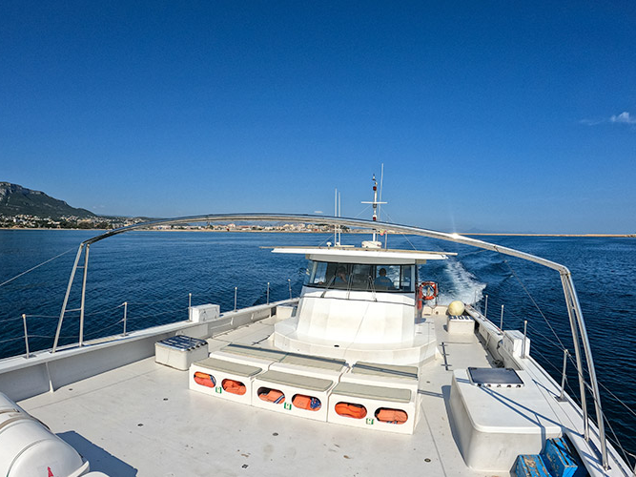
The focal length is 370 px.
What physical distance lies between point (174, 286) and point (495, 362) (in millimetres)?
26930

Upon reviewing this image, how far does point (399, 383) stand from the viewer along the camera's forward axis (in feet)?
18.8

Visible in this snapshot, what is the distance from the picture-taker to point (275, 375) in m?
6.11

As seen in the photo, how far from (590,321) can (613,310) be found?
4.49 meters

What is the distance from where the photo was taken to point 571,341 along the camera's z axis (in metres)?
17.7

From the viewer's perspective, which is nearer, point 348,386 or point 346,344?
point 348,386

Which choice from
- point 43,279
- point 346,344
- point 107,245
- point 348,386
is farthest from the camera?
point 107,245

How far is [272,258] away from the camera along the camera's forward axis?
5592cm

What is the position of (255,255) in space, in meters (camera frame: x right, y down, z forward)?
(-10.18, 2.75, 59.05)

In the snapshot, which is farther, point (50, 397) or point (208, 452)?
point (50, 397)

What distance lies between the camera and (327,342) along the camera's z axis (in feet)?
27.4

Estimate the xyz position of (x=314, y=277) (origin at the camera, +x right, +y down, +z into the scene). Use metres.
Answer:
(-0.10, 0.99, 9.32)

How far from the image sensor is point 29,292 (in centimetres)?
2652

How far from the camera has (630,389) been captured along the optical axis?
1256cm

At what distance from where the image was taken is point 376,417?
548 cm

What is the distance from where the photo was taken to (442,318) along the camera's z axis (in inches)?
511

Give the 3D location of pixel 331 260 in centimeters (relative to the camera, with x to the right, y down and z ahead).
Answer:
(32, 56, 902)

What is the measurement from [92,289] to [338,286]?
26.6 meters

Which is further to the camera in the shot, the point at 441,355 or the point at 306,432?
the point at 441,355

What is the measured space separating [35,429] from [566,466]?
5.54 m

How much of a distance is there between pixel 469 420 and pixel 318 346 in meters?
3.85

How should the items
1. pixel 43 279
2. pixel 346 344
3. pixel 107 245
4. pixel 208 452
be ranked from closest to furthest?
pixel 208 452 < pixel 346 344 < pixel 43 279 < pixel 107 245

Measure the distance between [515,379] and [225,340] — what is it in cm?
664
